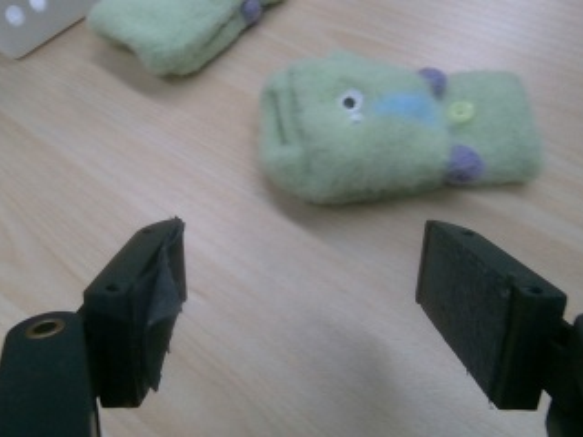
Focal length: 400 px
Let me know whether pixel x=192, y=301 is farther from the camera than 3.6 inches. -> yes
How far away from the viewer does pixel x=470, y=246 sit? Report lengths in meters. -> Around 0.084 meters.
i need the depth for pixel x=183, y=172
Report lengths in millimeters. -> Somewhere near 170 millimeters.
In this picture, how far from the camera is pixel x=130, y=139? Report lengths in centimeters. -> 18.1 centimeters.
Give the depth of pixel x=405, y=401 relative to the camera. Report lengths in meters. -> 0.122 meters or so.
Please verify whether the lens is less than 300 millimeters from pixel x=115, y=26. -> yes
